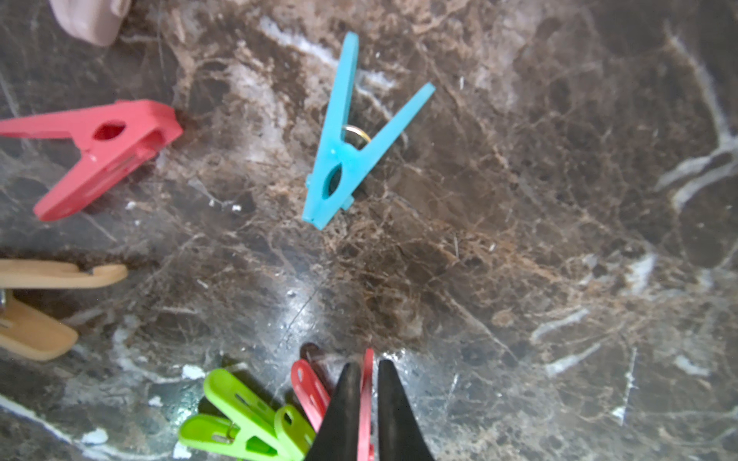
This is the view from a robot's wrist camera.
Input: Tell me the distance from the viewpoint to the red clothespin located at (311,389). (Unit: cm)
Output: 10.2 centimeters
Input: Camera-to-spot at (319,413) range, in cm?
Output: 10.1 centimeters
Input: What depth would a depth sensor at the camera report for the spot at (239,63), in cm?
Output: 8.8 centimeters
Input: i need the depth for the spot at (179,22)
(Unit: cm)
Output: 8.6 centimeters
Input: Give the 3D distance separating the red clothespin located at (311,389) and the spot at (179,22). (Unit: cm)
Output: 13.1 centimeters
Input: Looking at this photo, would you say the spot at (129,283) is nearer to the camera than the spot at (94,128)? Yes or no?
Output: no
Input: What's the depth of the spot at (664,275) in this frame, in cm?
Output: 9.8 centimeters
